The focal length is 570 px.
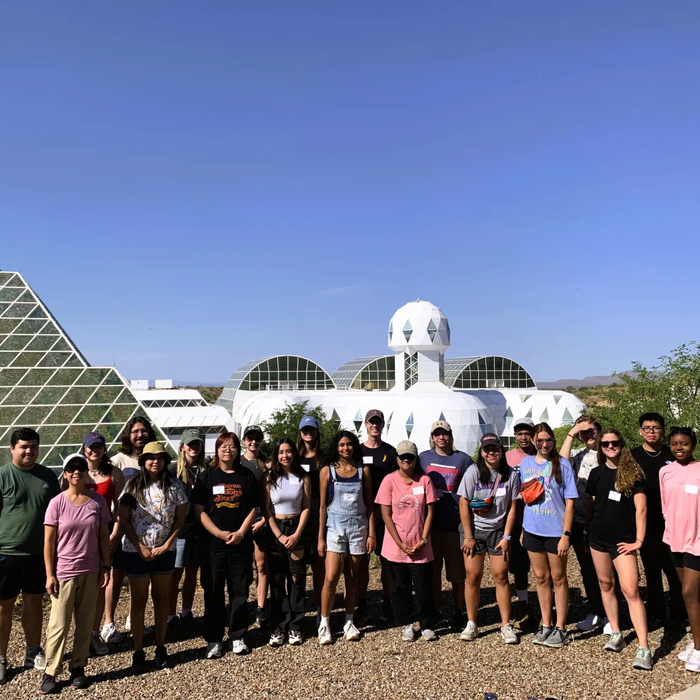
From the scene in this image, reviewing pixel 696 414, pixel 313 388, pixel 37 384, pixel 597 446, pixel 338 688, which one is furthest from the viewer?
pixel 313 388

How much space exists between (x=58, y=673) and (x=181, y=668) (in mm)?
1166

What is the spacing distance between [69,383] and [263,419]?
17.3m

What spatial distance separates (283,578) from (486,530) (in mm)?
2382

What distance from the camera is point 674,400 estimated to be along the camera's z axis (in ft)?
54.2

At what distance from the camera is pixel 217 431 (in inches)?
1287

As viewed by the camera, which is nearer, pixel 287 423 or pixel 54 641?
pixel 54 641

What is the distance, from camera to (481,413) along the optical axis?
100ft

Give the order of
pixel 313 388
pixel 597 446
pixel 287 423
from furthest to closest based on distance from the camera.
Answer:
pixel 313 388 → pixel 287 423 → pixel 597 446

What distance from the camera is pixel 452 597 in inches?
313

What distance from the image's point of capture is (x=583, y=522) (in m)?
6.76

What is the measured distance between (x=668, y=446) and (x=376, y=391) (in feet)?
109

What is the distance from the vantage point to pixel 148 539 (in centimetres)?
577

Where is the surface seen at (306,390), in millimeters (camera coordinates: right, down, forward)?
(-3067, 2893, 40156)

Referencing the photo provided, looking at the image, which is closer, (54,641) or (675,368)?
(54,641)

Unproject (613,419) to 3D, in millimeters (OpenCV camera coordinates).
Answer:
(8288, 2190, 17812)

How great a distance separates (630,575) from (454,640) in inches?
79.7

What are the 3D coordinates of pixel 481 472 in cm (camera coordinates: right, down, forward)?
(145, 135, 626)

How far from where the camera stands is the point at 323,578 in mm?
6797

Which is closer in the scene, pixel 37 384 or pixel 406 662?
pixel 406 662

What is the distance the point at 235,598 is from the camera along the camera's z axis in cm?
616

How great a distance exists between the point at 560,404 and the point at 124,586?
32.8 m

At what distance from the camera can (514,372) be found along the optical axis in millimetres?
43375
